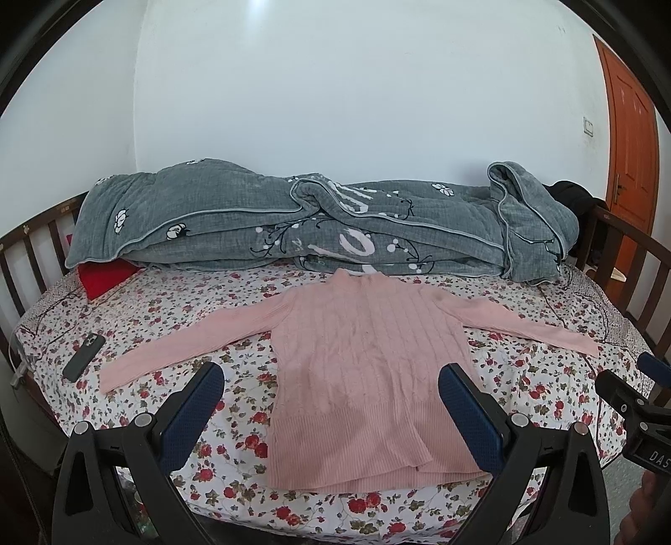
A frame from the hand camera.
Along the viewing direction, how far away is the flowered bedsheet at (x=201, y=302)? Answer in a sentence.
In camera coordinates, the flowered bedsheet at (x=201, y=302) has a depth of 57.5 centimetres.
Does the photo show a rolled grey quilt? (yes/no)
yes
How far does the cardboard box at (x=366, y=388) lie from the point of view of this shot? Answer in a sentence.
This photo doesn't show any cardboard box.
